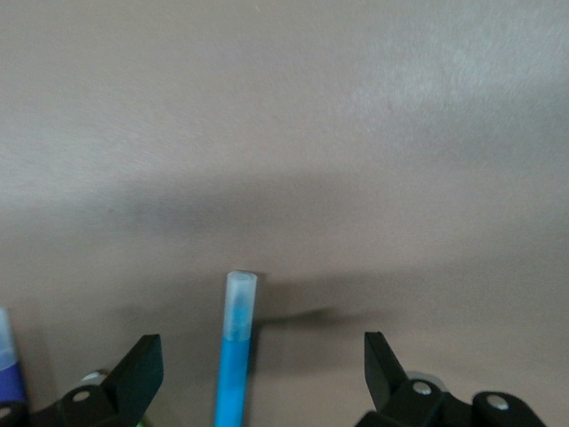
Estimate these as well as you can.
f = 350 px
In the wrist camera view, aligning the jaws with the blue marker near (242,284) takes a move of 1.3 cm left and 2.1 cm up.
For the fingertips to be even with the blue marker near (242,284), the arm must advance 2.2 cm.
